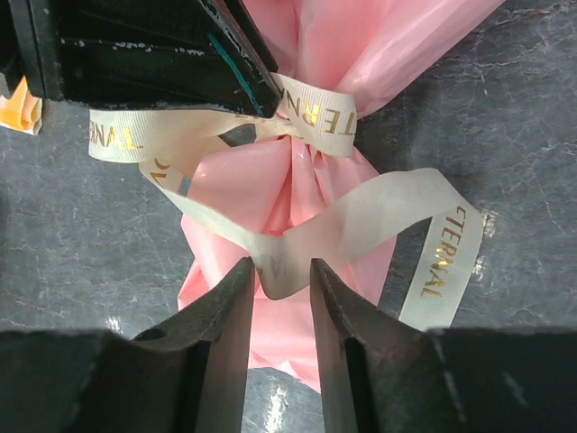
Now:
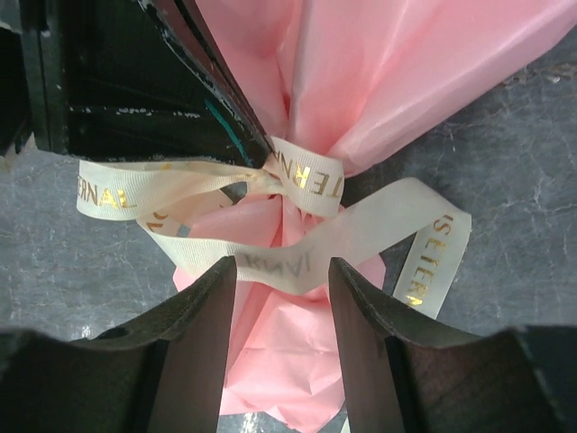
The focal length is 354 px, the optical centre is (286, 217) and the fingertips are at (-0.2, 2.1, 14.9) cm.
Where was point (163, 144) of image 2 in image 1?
[166, 91]
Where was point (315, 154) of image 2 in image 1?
[324, 91]
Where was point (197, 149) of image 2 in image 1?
[203, 96]
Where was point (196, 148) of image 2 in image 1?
[201, 95]
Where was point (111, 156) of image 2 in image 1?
[111, 102]
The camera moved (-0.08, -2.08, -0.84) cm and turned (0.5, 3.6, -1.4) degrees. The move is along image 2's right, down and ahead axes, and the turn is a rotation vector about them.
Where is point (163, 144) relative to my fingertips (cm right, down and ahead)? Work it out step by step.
In image 1: (166, 91)
Lens distortion: small
Without the rotation = (166, 91) rotated by (-0.5, -3.6, 1.4) degrees = (144, 88)
Parallax in y = 88 - 144 = -56 px
Pixels from centre = 88 - 217 = -129 px
Depth = (focal length * move down - pixels from centre * move ahead) / parallax = (354 * (-2.08) - (-129) * (-0.84)) / (-56) = (-736.32 - 108.36) / (-56) = -844.68 / (-56) = 15.1 cm
Right of the camera = (x - centre x) * depth / focal length = (163 - 286) * 15.1 / 354 = -5.2 cm
Down from the camera = (y - centre y) * depth / focal length = (144 - 217) * 15.1 / 354 = -3.1 cm
From the fingertips = (right, down, depth) - fingertips = (-5.2, -3.1, 15.1) - (-0.2, 2.1, 14.9) = (-5.0, -5.2, 0.2) cm
Between the fingers? no
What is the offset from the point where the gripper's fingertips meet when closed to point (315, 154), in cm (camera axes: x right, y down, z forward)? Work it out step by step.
In image 1: (324, 91)
Lens distortion: small
Without the rotation = (324, 91) rotated by (-0.5, -3.6, 1.4) degrees = (305, 96)
Parallax in y = 96 - 154 = -58 px
Pixels from centre = 96 - 217 = -121 px
Depth = (focal length * move down - pixels from centre * move ahead) / parallax = (354 * (-2.08) - (-121) * (-0.84)) / (-58) = (-736.32 - 101.64) / (-58) = -837.96 / (-58) = 14.4 cm
Right of the camera = (x - centre x) * depth / focal length = (315 - 286) * 14.4 / 354 = 1.2 cm
Down from the camera = (y - centre y) * depth / focal length = (154 - 217) * 14.4 / 354 = -2.6 cm
From the fingertips = (right, down, depth) - fingertips = (1.2, -2.6, 14.4) - (-0.2, 2.1, 14.9) = (1.4, -4.7, -0.5) cm
Between the fingers? no
